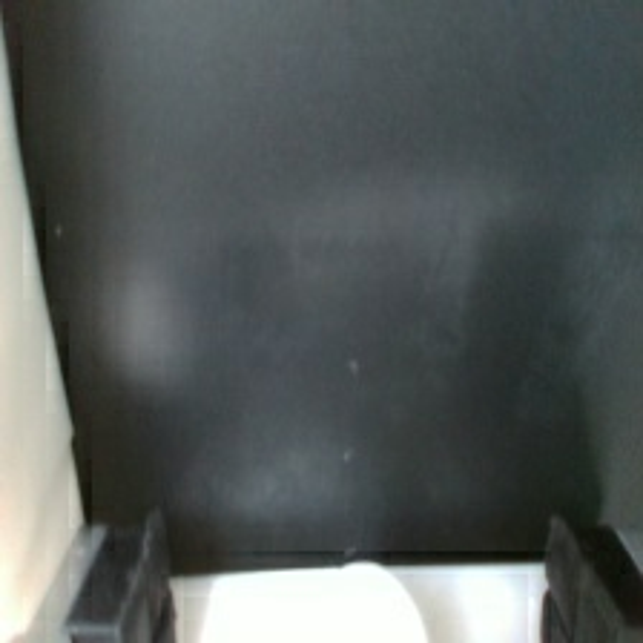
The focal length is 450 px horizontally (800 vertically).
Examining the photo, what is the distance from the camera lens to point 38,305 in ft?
0.24

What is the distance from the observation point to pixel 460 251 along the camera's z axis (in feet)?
0.26

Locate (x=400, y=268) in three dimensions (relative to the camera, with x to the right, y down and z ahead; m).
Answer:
(0.013, -0.005, 0.079)

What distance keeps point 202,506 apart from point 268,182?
43mm

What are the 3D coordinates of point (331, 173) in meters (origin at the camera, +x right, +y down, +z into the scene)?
(0.001, -0.013, 0.074)

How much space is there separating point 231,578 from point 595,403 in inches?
2.96

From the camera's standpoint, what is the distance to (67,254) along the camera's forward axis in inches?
3.03

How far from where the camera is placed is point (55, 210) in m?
0.07

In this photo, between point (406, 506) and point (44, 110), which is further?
point (406, 506)

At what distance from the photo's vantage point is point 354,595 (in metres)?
0.09

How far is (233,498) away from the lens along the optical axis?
94 millimetres

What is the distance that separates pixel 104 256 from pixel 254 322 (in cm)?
2.6

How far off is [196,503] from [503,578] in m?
0.06

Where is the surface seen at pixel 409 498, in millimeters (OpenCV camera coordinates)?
(17, 21, 95)

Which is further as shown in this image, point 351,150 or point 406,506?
point 406,506

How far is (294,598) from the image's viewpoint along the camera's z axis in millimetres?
90

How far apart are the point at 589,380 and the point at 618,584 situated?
2.4cm

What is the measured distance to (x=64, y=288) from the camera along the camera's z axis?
3.10 inches

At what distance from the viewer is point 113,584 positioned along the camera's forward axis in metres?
0.07
